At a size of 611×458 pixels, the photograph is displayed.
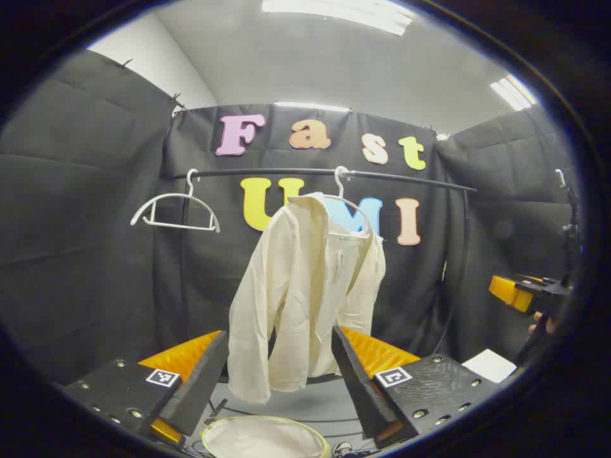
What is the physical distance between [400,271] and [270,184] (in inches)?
35.88

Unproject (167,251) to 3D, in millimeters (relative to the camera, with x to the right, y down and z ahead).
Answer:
(-809, 152, 992)

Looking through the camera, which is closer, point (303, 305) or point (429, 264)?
point (303, 305)

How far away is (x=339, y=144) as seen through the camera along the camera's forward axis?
3.533 feet

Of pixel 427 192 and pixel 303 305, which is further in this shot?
pixel 427 192

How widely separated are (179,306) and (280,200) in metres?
0.978

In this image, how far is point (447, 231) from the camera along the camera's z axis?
993mm

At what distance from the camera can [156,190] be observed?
0.986 m

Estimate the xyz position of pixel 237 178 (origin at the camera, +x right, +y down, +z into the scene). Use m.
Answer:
(-0.391, -0.341, 1.114)

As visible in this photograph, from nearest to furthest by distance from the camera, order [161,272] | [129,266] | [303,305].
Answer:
[303,305] → [129,266] → [161,272]

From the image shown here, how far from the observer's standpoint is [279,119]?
1.099 m

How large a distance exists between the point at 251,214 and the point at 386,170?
2.653ft

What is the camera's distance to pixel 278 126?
109.5 centimetres

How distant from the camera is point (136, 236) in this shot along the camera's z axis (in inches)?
32.19

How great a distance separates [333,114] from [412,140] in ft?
1.760

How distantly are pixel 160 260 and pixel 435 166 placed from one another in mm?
1804

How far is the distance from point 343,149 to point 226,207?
761 mm

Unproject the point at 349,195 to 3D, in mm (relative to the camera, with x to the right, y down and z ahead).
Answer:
(231, -194, 1023)

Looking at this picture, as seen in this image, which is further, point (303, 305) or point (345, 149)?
point (345, 149)

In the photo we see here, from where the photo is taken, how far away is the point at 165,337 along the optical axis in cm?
89.1

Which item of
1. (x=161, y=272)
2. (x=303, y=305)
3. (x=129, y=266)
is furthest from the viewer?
(x=161, y=272)

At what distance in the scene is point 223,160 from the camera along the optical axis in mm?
1074

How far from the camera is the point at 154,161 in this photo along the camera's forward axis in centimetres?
94.2
